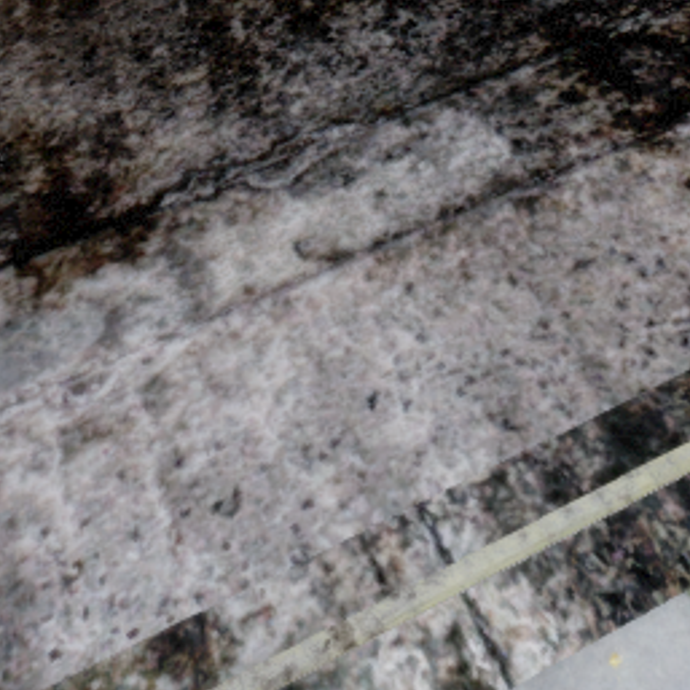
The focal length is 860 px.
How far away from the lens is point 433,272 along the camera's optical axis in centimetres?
346

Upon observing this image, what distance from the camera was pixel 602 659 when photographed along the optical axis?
268 centimetres

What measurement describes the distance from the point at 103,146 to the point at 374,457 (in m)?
2.25

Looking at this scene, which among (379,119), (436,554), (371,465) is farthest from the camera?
(379,119)

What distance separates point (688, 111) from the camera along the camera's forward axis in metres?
3.73

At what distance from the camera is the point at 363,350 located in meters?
3.31

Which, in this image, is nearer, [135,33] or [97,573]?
[97,573]

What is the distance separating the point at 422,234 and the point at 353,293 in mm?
406

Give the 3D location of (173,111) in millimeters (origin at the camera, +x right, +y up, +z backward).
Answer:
(-875, 1229, -4339)

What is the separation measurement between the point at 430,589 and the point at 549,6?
123 inches

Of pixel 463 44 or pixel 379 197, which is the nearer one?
pixel 379 197

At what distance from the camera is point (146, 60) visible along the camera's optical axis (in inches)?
183

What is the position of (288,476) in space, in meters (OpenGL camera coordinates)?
(-0.18, -0.41, -3.08)

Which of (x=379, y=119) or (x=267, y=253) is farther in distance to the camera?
(x=379, y=119)

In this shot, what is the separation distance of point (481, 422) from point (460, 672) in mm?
776

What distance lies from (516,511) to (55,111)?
3.19 m

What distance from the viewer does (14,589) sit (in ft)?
9.95

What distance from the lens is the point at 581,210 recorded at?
138 inches

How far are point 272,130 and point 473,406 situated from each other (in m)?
1.83

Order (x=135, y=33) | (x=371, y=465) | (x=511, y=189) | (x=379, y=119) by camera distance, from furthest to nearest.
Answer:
1. (x=135, y=33)
2. (x=379, y=119)
3. (x=511, y=189)
4. (x=371, y=465)

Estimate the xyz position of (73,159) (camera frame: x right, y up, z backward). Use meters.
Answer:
(-1.33, 0.95, -4.24)

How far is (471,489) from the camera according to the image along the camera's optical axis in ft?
9.62

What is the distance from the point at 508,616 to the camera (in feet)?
8.99
